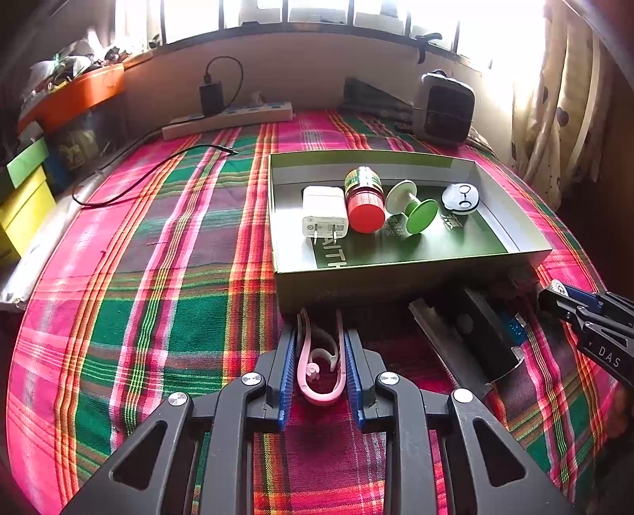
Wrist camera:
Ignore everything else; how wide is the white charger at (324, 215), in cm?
3.1 centimetres

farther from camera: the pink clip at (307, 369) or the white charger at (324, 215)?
the white charger

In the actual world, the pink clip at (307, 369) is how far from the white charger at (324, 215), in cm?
10.3 centimetres

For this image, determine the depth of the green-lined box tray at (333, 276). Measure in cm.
11.9 centimetres

